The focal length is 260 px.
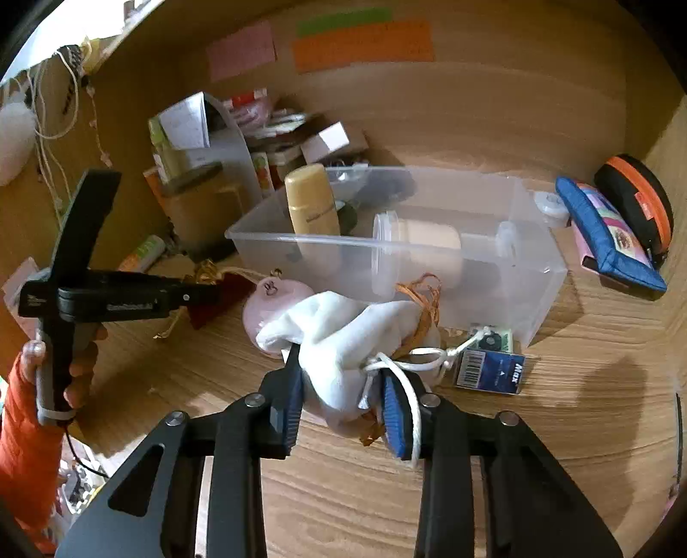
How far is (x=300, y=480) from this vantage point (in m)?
0.12

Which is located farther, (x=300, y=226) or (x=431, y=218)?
(x=431, y=218)

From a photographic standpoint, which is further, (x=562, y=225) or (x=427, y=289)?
(x=562, y=225)

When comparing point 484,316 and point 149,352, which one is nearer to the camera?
point 484,316

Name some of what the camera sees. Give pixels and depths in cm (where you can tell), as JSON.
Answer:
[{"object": "orange-black round case", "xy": [640, 206]}, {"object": "blue pencil case", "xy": [610, 241]}, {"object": "white drawstring pouch", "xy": [344, 339], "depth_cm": 9.9}, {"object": "clear plastic bin", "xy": [541, 296]}, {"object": "small blue box", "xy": [490, 369], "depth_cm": 14.6}]

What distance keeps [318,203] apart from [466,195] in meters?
0.17

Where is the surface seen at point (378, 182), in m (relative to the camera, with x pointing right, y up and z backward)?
(0.044, 0.119, -0.287)

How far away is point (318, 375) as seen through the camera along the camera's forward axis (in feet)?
0.30

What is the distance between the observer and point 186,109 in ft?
0.76

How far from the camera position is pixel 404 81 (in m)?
0.28

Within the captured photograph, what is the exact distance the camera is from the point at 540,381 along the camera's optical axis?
0.14 metres

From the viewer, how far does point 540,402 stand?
0.424ft

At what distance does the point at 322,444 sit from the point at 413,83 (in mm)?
411

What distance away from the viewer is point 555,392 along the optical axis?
130 millimetres

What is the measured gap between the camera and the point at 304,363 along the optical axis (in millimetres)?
97

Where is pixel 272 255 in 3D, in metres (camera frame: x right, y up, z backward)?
(-0.054, 0.024, -0.205)

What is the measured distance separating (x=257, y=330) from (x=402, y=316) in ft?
0.36

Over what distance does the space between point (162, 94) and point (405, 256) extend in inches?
20.97
